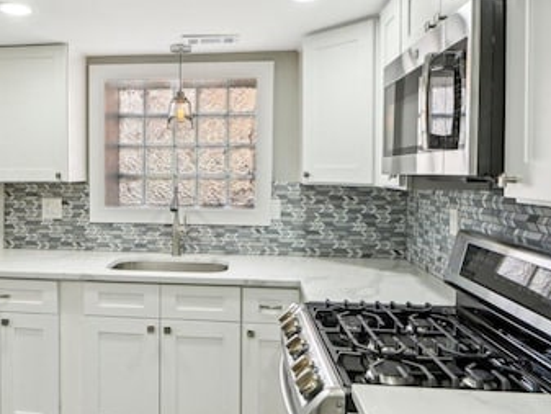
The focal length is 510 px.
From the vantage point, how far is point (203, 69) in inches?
121

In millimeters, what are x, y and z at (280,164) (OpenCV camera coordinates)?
(14, -256, 3119)

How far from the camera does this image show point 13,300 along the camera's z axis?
2423mm

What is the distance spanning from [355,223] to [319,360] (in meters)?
1.77

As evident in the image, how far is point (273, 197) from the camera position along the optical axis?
10.2ft

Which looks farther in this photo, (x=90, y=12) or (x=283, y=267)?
(x=283, y=267)

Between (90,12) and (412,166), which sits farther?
(90,12)

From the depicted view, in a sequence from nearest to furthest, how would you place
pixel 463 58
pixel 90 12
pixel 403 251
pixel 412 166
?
pixel 463 58 < pixel 412 166 < pixel 90 12 < pixel 403 251

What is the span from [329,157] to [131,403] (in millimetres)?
1550

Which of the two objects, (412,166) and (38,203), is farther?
(38,203)

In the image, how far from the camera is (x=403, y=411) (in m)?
1.10

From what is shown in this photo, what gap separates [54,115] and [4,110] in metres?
0.30

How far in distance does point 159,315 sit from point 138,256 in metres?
0.67

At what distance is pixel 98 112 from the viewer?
3021mm

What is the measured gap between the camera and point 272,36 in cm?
274

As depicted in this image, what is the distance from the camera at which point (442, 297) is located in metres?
2.24

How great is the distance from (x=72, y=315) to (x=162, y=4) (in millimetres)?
1539

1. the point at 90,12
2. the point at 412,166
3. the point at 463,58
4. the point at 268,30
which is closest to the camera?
the point at 463,58

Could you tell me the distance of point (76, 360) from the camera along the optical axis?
8.05ft

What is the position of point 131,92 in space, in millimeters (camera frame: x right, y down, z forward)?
(-909, -723, 3112)

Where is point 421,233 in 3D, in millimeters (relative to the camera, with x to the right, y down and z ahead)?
(717, 130, 2806)

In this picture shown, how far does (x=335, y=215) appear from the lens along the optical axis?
308cm

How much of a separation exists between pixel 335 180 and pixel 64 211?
168 cm
